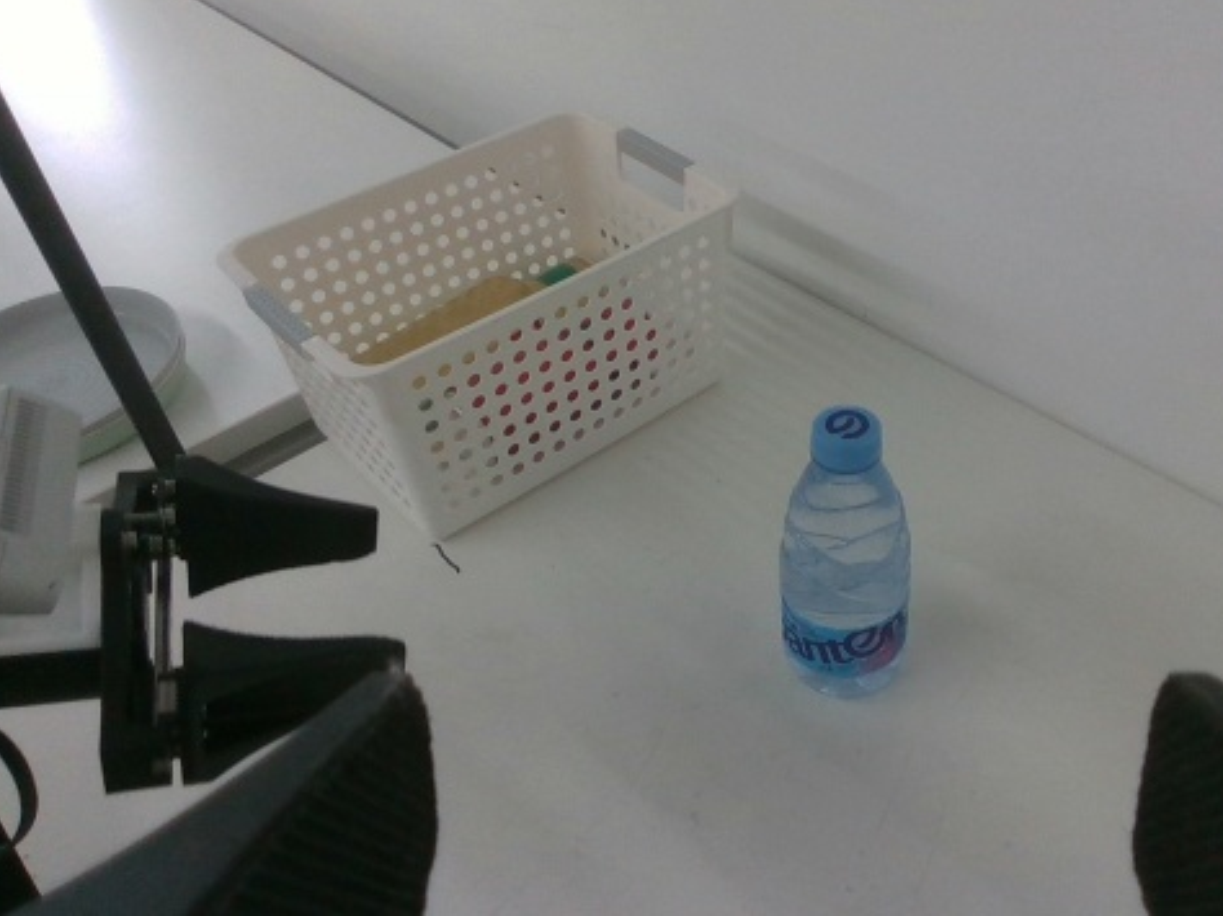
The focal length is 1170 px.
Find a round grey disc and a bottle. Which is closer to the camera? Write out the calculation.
Round grey disc: at (42, 362), depth ≈ 79.8 cm
Bottle: at (847, 556), depth ≈ 52.8 cm
Compare the depths: 52.8 < 79.8
Closer: bottle
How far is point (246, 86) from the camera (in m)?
1.17
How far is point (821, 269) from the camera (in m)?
0.87
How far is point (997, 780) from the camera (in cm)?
57.3
